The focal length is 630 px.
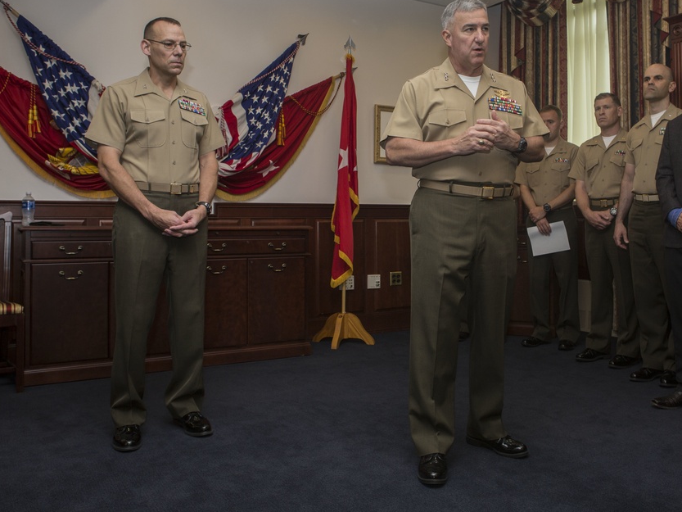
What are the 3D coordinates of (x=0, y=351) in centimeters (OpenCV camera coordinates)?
(-207, 58, 381)

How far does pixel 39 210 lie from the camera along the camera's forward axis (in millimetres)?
3963

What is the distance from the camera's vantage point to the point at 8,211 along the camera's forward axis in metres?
3.81

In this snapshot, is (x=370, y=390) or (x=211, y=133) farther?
(x=370, y=390)

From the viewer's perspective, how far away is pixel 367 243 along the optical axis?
5.15 metres

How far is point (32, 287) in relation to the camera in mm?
3462

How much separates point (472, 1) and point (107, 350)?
2.74m

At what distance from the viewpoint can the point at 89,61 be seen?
4095 mm

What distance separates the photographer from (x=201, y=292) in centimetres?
271

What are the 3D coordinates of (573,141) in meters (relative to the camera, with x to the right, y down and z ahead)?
(1.89, -0.93, 5.13)

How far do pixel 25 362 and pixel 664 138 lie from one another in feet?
11.8

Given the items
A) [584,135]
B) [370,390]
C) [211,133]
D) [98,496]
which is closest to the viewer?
[98,496]

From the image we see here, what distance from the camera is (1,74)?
3826 millimetres

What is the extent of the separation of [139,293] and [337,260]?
2.25 m

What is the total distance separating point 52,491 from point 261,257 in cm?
226

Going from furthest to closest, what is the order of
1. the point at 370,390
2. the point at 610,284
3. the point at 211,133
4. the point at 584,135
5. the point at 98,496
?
the point at 584,135
the point at 610,284
the point at 370,390
the point at 211,133
the point at 98,496

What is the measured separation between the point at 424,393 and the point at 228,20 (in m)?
3.43

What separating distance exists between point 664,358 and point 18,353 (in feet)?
11.8

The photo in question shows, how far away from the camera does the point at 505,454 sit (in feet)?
7.79

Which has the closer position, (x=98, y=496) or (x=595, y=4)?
(x=98, y=496)

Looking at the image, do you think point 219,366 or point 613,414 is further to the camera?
point 219,366

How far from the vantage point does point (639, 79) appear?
181 inches

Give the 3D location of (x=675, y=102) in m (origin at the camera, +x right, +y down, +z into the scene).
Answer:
(2.04, -0.94, 3.85)
